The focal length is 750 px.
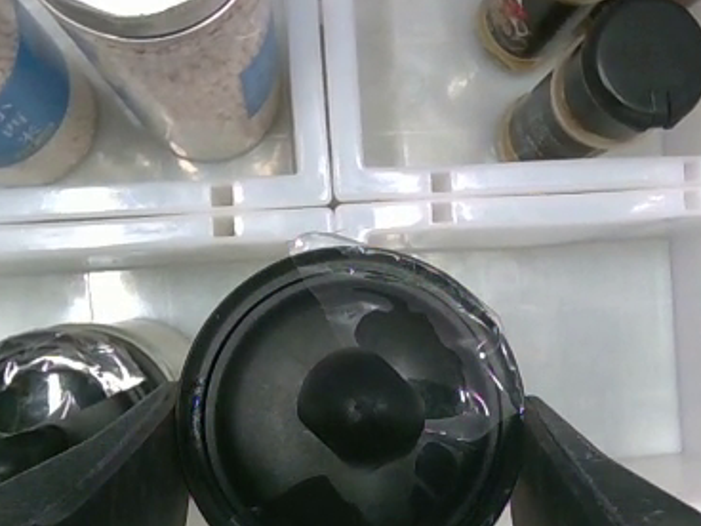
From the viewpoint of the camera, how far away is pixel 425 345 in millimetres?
131

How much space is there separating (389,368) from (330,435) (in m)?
0.015

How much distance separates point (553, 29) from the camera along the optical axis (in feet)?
0.925

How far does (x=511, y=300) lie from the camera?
32.5cm

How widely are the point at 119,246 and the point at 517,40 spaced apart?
6.87 inches

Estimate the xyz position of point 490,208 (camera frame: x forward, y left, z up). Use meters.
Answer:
(0.247, -0.046, 0.018)

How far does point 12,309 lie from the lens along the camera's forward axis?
0.309 m

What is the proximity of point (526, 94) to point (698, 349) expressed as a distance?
0.133 meters

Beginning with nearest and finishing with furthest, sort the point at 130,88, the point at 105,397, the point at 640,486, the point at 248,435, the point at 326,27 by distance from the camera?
the point at 640,486 < the point at 248,435 < the point at 105,397 < the point at 130,88 < the point at 326,27

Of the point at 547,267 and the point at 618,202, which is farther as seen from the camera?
the point at 547,267

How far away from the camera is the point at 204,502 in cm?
12.7

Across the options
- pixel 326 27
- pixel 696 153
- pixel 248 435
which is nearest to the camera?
pixel 248 435

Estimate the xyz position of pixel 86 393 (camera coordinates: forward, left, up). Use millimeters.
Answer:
(202, 71, -35)

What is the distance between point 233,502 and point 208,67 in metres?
0.128

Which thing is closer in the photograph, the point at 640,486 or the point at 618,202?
the point at 640,486

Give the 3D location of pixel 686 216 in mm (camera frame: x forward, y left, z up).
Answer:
(253, -116, 16)

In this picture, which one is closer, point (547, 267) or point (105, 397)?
point (105, 397)

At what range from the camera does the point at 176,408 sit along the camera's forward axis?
0.426 feet

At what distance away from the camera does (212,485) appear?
127 mm

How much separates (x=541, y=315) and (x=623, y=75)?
129mm

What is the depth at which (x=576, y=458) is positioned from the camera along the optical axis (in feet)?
0.339

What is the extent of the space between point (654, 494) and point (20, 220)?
0.679 ft

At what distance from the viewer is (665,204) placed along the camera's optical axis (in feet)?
0.826
